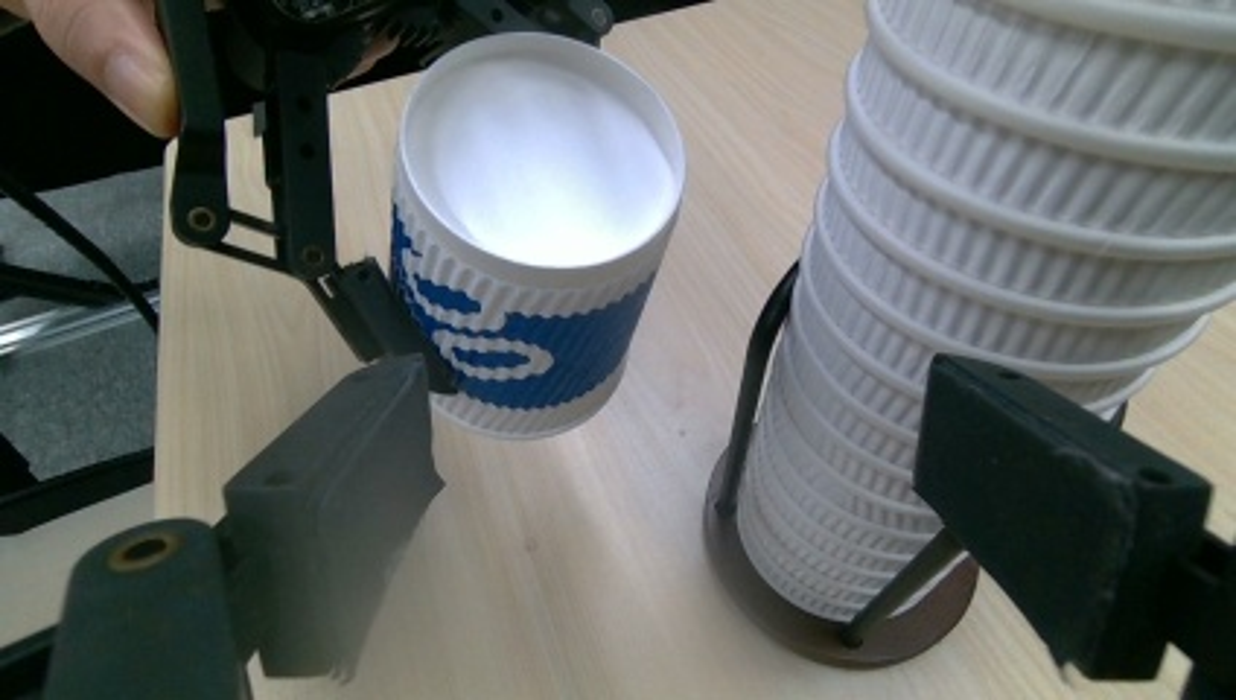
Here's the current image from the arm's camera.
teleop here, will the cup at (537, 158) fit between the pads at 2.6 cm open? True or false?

false

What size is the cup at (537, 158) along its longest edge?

About 10.2 cm, I think.

